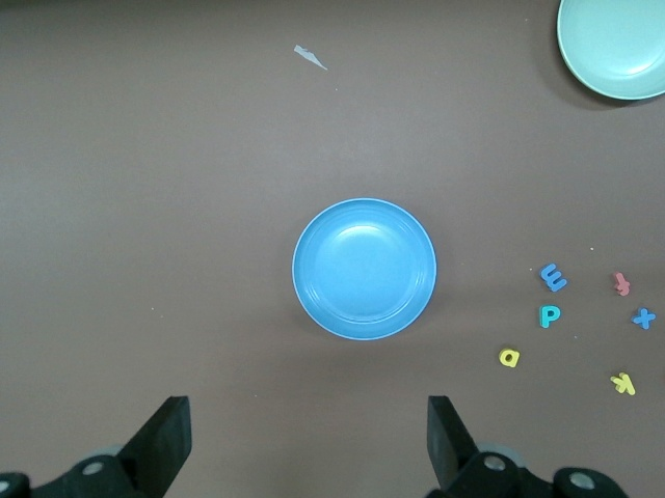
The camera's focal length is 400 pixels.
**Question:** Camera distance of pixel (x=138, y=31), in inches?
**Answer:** 22.1in.

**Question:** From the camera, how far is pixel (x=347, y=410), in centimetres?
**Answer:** 60.0cm.

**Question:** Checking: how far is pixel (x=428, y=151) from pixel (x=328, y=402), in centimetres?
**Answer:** 39.2cm.

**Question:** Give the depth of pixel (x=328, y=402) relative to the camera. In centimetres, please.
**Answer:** 60.0cm.

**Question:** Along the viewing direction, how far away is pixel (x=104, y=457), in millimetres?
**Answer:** 109mm.

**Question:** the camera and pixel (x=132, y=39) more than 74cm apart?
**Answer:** No.

